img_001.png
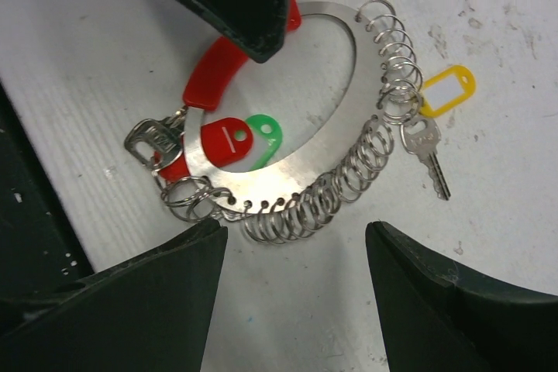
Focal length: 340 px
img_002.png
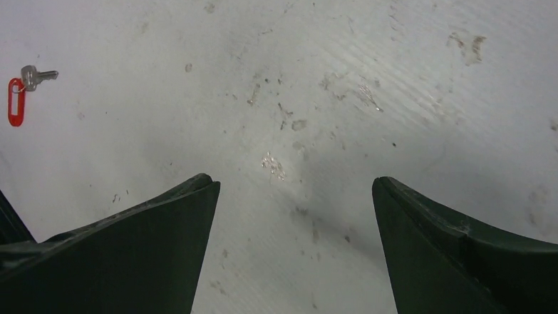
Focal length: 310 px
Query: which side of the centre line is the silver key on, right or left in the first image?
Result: right
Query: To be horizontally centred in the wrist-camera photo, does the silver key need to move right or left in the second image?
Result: right
